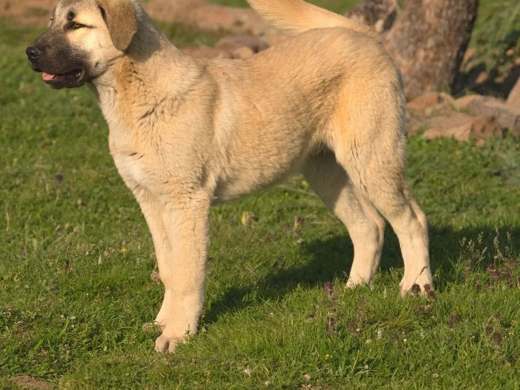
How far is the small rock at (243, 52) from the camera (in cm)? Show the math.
Opposite edges: (233, 58), (256, 52)
Actual size ≈ 25.3 cm
Size in the image = √((256 - 233)² + (58 - 52)²) = 24 px
Focal length ≈ 1040 px
Depth = focal length × actual size / size in the image = 1040 × 25.3 / 24 = 1096.3 cm
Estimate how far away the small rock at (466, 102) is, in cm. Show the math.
Opposite edges: (454, 106), (483, 96)
Actual size ≈ 29.7 cm
Size in the image = √((483 - 454)² + (106 - 96)²) = 31 px
Depth = focal length × actual size / size in the image = 1040 × 29.7 / 31 = 996.4 cm
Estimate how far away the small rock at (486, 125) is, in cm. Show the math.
Opposite edges: (470, 129), (502, 129)
Actual size ≈ 29.3 cm
Size in the image = 502 - 470 = 32 px
Depth = focal length × actual size / size in the image = 1040 × 29.3 / 32 = 952.2 cm
